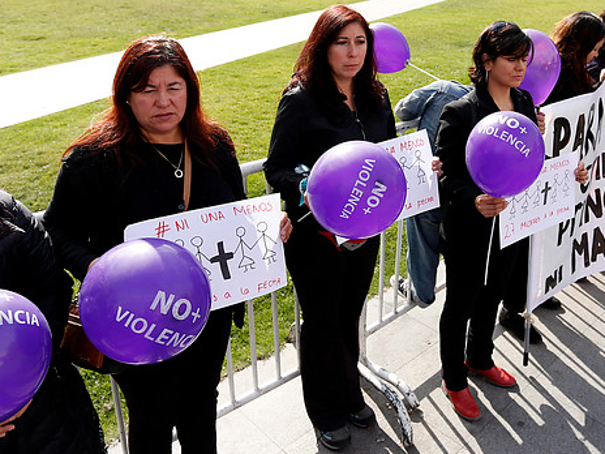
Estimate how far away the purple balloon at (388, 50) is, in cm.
421.1
